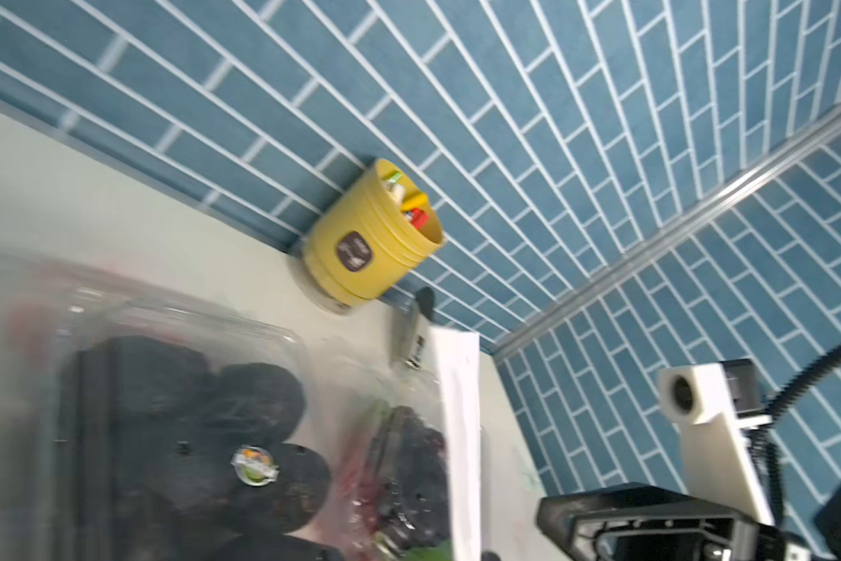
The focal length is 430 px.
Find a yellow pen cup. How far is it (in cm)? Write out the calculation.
Position in the image: (371, 244)
Endpoints: (321, 292), (420, 190)
Size in pixels = √((420 − 321)² + (292 − 190)²) = 142 px
Real size ≈ 17.4 cm
Depth = focal length × real size ÷ size in pixels = 430 × 17.4 ÷ 142 = 52.7 cm
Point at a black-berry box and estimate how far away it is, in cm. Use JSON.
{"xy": [188, 475], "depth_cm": 21.5}
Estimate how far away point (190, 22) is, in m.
0.35
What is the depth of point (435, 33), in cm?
42.6
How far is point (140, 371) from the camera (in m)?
0.24
